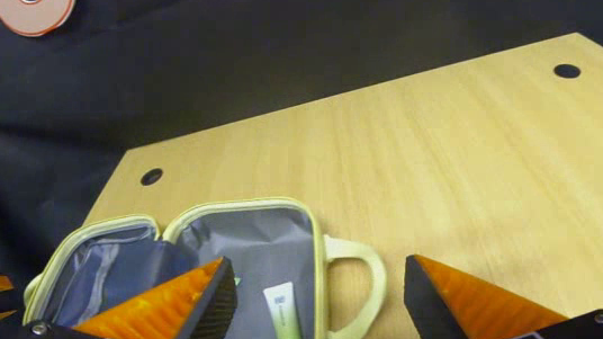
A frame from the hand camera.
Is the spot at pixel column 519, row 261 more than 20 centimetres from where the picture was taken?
Yes.

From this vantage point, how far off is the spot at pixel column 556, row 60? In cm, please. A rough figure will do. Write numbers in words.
Fifty-five centimetres.

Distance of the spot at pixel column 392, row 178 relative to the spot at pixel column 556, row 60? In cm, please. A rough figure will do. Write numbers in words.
Forty-five centimetres.

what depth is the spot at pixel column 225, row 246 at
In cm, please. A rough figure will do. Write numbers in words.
Forty-nine centimetres.

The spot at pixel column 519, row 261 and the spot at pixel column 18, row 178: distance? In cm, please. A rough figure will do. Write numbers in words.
One hundred one centimetres.

